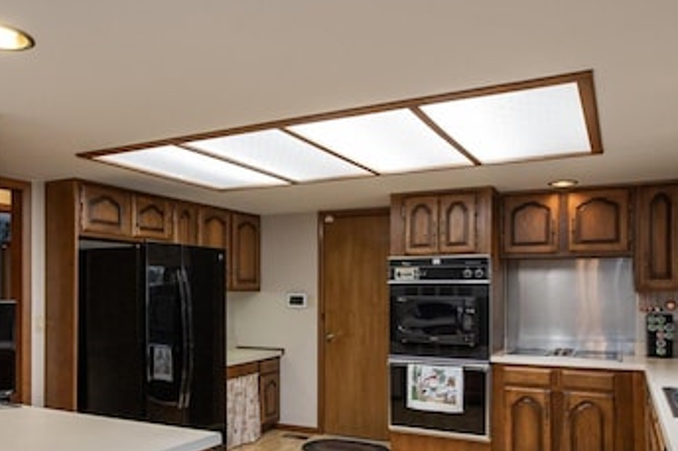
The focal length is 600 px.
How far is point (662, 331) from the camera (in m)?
4.188
